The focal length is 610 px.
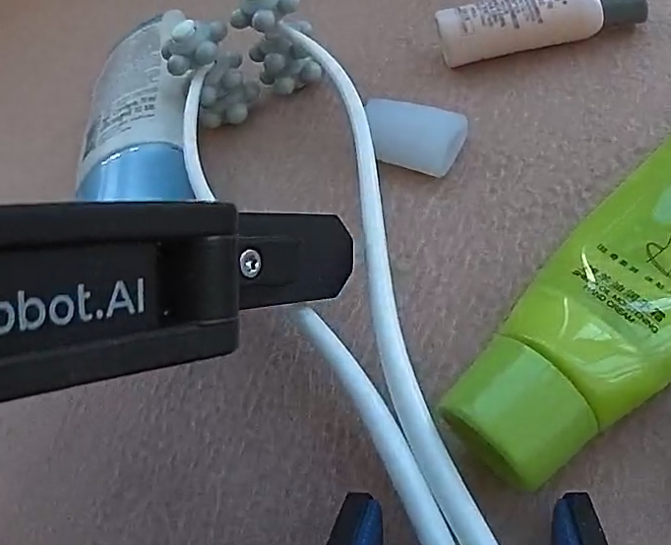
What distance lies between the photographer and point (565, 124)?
0.17 meters

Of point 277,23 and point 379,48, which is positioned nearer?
point 277,23

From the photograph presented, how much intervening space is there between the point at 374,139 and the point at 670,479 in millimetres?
125

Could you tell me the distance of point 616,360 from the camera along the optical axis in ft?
0.36

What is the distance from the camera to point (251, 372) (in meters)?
0.16

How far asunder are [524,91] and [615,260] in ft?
0.26

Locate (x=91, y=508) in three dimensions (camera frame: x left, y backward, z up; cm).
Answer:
(7.3, -15.7, -6.4)

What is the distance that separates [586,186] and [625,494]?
84 millimetres

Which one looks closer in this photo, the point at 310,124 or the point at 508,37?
the point at 508,37

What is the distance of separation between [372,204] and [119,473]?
102mm

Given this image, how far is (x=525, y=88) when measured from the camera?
182 millimetres

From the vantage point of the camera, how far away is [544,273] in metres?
0.13

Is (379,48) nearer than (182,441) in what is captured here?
No

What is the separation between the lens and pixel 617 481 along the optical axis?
0.376ft

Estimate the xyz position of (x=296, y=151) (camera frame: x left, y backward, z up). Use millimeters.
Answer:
(14, -199, 40)

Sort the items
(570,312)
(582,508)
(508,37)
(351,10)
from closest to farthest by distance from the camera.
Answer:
(582,508), (570,312), (508,37), (351,10)

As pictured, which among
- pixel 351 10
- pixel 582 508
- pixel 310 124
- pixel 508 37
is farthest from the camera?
pixel 351 10

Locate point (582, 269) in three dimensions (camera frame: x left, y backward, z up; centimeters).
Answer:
(-5.3, -12.5, 0.2)

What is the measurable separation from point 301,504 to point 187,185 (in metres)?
0.10

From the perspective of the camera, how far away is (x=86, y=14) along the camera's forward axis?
13.49 inches

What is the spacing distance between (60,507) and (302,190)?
122 mm

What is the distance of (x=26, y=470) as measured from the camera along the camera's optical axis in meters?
0.17

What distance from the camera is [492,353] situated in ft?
0.38
